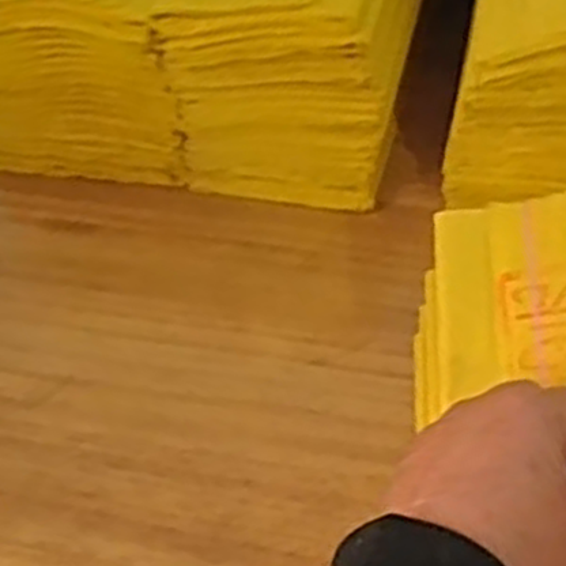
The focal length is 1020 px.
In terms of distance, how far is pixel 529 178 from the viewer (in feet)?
1.953

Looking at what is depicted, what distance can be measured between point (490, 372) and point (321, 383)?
15.2 centimetres

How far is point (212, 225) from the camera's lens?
0.646 metres

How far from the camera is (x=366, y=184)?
633mm

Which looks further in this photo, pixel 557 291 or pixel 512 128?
pixel 512 128

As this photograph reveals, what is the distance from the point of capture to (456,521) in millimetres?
292

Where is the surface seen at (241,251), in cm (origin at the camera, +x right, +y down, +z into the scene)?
(-2.5, -1.9, 62.7)

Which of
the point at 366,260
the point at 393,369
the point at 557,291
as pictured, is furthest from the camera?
the point at 366,260

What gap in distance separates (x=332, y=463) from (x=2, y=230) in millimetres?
271

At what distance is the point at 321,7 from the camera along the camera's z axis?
0.565 m

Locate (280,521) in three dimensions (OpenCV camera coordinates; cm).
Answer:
(-0.1, 11.5, 48.6)

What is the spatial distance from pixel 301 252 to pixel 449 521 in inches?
13.54

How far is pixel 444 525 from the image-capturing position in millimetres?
291

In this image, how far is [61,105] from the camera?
2.131 ft

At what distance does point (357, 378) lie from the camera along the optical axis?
54.8cm

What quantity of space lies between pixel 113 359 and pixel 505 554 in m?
0.328

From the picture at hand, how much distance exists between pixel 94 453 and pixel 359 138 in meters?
0.239

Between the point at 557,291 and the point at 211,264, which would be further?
the point at 211,264

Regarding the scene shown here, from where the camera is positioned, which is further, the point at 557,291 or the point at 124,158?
the point at 124,158

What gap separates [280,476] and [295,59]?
0.235 meters

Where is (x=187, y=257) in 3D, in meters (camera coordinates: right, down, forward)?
(-0.057, -0.015, 0.626)

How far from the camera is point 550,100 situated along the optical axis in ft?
1.792

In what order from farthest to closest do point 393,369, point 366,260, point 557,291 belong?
1. point 366,260
2. point 393,369
3. point 557,291
